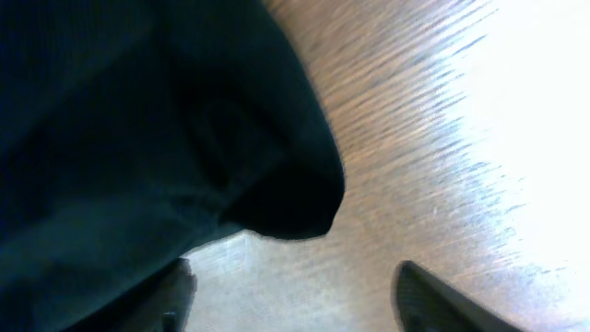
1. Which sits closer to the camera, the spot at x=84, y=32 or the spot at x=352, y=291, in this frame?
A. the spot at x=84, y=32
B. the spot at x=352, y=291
A
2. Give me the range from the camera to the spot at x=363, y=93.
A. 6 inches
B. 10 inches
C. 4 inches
C
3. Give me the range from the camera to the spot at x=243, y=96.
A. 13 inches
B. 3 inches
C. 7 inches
B
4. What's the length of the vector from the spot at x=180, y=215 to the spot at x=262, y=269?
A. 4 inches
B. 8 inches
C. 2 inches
C
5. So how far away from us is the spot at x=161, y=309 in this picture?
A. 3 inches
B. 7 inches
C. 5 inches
A
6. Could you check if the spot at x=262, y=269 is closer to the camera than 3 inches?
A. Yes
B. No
B
